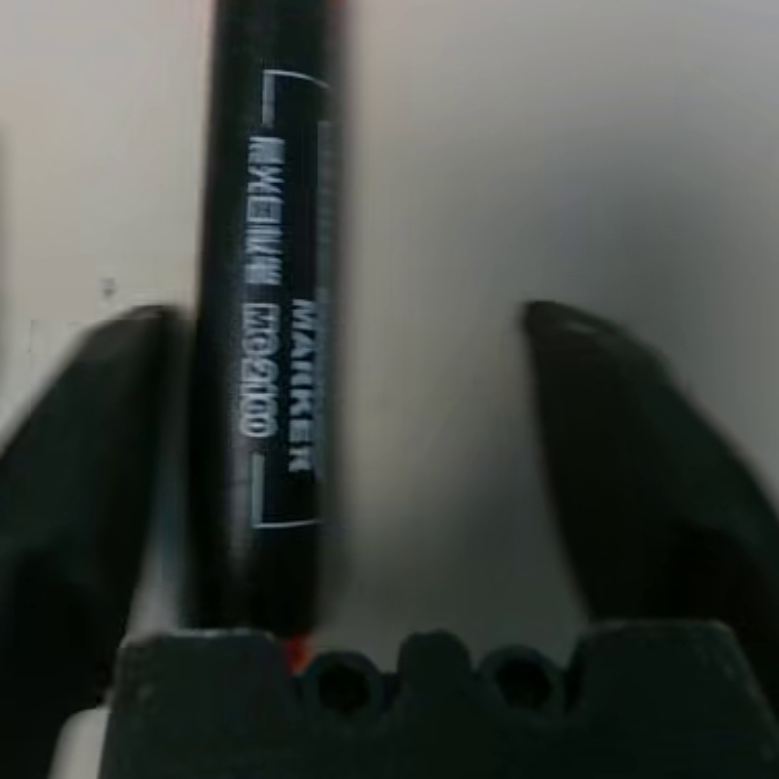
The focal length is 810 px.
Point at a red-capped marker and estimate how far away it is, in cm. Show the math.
Location: (259, 439)
Edges: (204, 214), (336, 220)
Apparent span = √((336 - 204)² + (220 - 214)²) = 132 px
Actual span ≈ 1.8 cm
Depth = focal length · actual span / apparent span = 810 · 1.8 / 132 = 11.0 cm
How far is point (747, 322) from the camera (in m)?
0.12
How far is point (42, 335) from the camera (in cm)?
11.8
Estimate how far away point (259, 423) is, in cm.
10.1
